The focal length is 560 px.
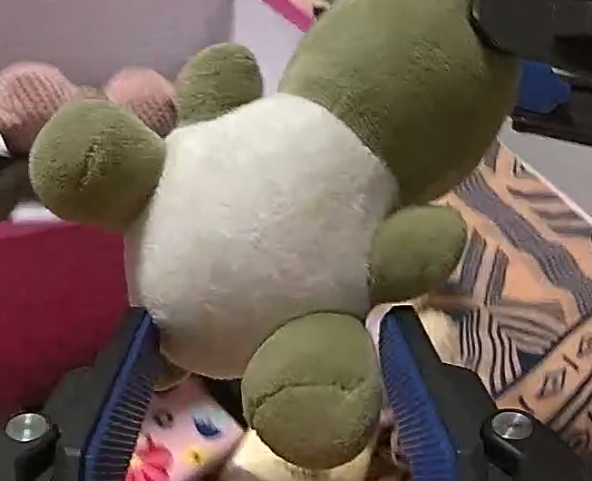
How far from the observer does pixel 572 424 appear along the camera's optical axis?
309 millimetres

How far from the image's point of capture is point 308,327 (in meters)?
0.111

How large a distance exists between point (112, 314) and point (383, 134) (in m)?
0.132

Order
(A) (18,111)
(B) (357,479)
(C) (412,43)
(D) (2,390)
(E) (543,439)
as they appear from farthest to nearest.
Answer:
(A) (18,111) > (B) (357,479) > (D) (2,390) > (C) (412,43) > (E) (543,439)

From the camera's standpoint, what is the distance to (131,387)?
9.5 cm

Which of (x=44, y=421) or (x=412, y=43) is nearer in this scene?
(x=44, y=421)

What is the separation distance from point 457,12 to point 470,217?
14.17 inches

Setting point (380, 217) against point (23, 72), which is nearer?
point (380, 217)

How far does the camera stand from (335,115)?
114 mm

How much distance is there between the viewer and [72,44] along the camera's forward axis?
36.1cm

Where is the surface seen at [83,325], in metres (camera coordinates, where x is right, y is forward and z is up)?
(-0.078, 0.195, -0.033)

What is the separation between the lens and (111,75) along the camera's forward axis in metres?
0.402

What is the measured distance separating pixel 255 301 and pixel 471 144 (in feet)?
0.198

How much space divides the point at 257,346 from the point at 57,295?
9.3 cm

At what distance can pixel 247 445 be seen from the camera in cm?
21.5

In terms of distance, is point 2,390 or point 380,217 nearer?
point 380,217

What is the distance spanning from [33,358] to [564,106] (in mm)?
213

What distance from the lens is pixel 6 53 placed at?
33.1cm

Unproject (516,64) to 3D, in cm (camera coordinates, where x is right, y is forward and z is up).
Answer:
(5.1, 11.7, 3.9)

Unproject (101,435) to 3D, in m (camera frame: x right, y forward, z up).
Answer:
(-0.029, 0.079, -0.030)

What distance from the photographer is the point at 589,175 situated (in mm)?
1480

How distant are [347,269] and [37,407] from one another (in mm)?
175

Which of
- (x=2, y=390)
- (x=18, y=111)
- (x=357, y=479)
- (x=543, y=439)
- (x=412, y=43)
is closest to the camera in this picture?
(x=543, y=439)
